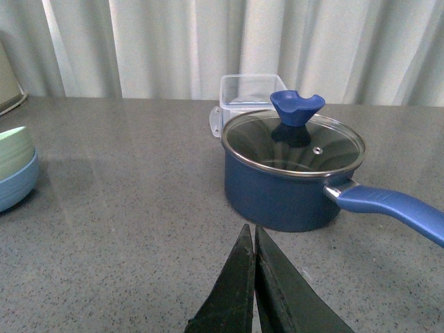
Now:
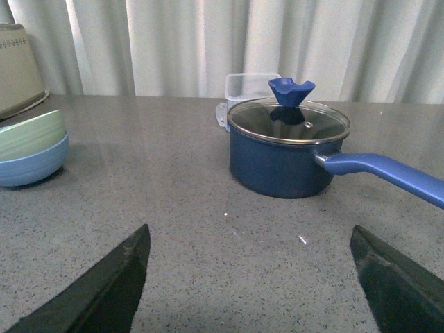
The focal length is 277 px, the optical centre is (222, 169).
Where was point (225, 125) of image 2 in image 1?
[219, 135]
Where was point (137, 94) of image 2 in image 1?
[124, 96]
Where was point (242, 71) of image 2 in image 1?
[238, 71]
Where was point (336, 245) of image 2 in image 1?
[350, 298]
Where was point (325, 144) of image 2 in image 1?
[337, 175]
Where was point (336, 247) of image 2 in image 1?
[351, 301]
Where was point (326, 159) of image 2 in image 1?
[338, 193]
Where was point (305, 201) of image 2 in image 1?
[312, 235]
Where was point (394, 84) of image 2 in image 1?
[402, 86]
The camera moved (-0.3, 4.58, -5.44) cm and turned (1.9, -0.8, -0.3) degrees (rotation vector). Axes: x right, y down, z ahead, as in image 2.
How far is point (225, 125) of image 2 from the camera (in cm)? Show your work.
Match in image 1: (219, 135)
Lens distortion: small
Corrected for the turn = (219, 135) rotated by (-1.9, 0.8, 0.3) degrees = (223, 144)
Disparity in y = 144 − 125 = 19 px
Pixels from centre = 144 − 169 = -25 px
Depth = (focal length × move down − pixels from centre × move ahead) ÷ disparity = (277 × 4.58 − (-25) × (-5.44)) ÷ 19 = (1268.66 − 136) ÷ 19 = 1132.66 ÷ 19 = 59.6 cm
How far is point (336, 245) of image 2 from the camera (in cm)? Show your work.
Match in image 1: (350, 298)
Lens distortion: small
Corrected for the turn = (350, 298) rotated by (-1.9, 0.8, 0.3) degrees = (356, 311)
Disparity in y = 311 − 245 = 66 px
Pixels from centre = 311 − 169 = 142 px
Depth = (focal length × move down − pixels from centre × move ahead) ÷ disparity = (277 × 4.58 − 142 × (-5.44)) ÷ 66 = (1268.66 − (-772.48)) ÷ 66 = 2041.14 ÷ 66 = 30.9 cm
